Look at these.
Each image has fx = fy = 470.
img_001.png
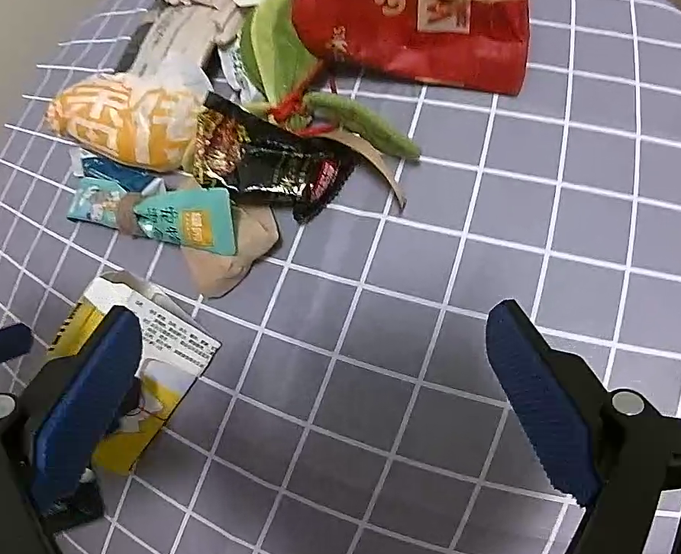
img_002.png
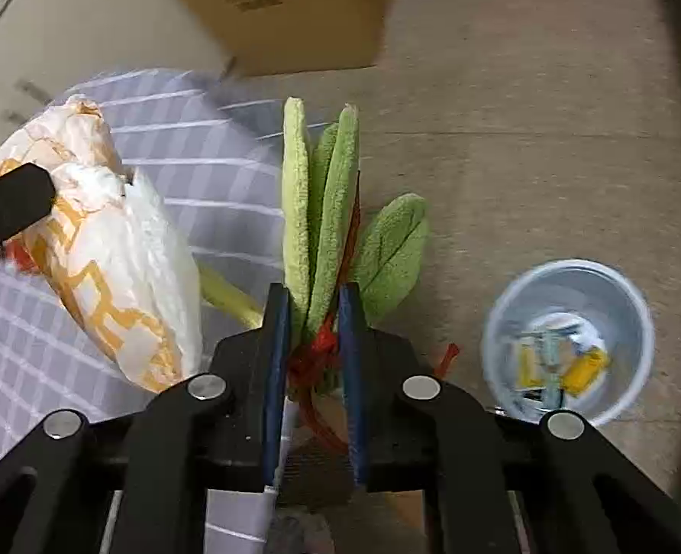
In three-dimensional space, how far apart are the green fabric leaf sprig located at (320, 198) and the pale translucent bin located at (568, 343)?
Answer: They're about 813 millimetres apart.
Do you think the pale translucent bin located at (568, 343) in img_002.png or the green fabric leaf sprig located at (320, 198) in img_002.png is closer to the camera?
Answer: That would be the green fabric leaf sprig.
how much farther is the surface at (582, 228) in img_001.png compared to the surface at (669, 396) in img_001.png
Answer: Depth difference is 30 millimetres.
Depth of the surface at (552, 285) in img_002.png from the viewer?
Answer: Depth: 684 millimetres.
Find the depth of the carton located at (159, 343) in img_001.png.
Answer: It's about 215 millimetres away.
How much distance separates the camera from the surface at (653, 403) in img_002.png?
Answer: About 728 millimetres.
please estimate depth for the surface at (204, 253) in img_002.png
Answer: About 302 millimetres from the camera.
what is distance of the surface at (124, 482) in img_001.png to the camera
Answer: The camera is 215 millimetres from the surface at (124, 482) in img_001.png.
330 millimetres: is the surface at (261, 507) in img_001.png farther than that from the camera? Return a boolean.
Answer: false
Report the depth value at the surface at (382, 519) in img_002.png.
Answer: Approximately 865 millimetres.
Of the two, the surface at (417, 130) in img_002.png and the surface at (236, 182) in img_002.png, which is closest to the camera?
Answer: Looks like the surface at (236, 182) in img_002.png.
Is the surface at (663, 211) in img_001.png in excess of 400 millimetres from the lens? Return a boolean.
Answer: false
